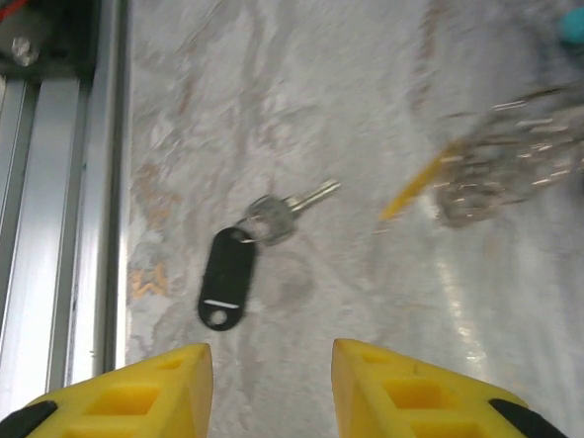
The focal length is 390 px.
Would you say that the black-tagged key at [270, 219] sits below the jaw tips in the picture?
No.
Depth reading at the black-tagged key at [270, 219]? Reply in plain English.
That's 19.3 centimetres.
